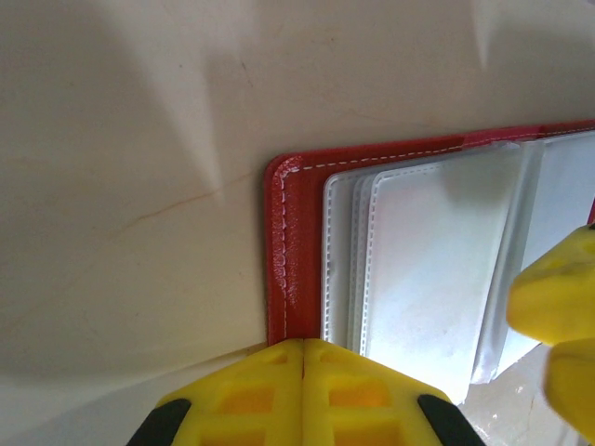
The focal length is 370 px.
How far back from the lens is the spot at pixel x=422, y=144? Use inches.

About 3.8 in.

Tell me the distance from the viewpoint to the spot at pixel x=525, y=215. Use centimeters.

12.1 cm from the camera.

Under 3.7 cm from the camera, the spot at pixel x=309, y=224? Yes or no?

no

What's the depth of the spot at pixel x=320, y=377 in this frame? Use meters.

Depth: 0.071 m.

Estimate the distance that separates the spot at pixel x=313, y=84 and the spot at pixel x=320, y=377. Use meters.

Looks like 0.059 m.

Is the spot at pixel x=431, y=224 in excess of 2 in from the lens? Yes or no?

yes

